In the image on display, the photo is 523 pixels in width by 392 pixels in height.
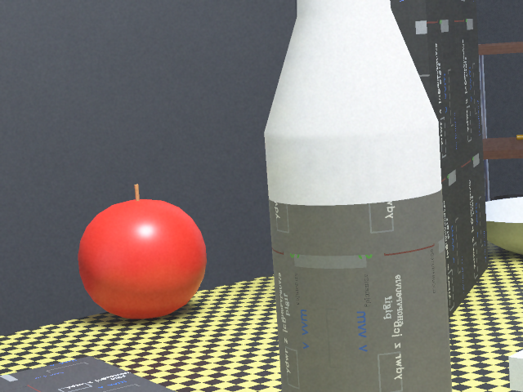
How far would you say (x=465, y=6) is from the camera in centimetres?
78.6

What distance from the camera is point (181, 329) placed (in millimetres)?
731

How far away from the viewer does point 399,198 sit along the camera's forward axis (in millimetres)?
395

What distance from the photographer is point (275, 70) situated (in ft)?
4.233

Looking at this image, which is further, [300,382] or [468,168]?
[468,168]

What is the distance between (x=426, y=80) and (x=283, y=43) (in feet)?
2.088

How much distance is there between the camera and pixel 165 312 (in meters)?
0.753

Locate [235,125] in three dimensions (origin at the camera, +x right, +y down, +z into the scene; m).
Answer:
(-0.027, -0.074, 1.261)

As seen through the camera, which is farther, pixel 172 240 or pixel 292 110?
pixel 172 240

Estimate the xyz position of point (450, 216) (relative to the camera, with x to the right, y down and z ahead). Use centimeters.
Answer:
(11.2, 1.2, 72.0)

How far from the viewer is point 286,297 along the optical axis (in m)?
0.412

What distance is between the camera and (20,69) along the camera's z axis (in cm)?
110.3

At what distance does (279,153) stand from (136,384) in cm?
21.7

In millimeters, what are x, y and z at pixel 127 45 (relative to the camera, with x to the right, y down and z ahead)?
(-129, -146, 1173)

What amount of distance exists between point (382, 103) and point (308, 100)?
2.4cm

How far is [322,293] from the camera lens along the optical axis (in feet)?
1.311

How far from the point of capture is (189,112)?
122.3cm

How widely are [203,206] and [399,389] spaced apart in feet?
2.781

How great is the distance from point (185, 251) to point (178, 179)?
482 millimetres

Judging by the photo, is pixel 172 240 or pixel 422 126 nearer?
pixel 422 126

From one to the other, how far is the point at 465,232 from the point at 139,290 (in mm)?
208
